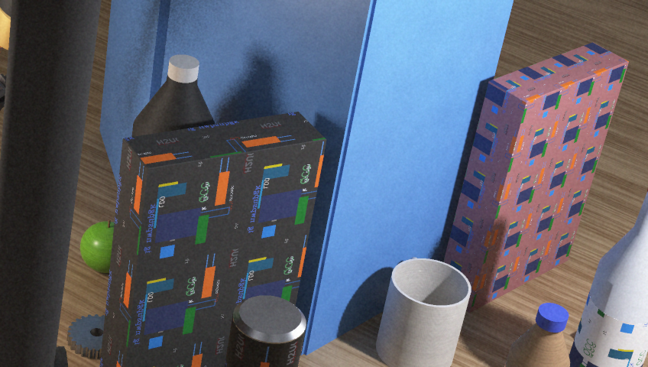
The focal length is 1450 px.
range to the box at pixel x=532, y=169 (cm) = 164
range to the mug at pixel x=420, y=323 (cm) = 155
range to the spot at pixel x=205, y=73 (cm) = 155
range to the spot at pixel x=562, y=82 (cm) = 160
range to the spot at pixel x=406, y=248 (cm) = 165
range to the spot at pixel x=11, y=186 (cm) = 106
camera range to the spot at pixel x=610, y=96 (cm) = 169
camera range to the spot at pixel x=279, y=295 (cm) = 150
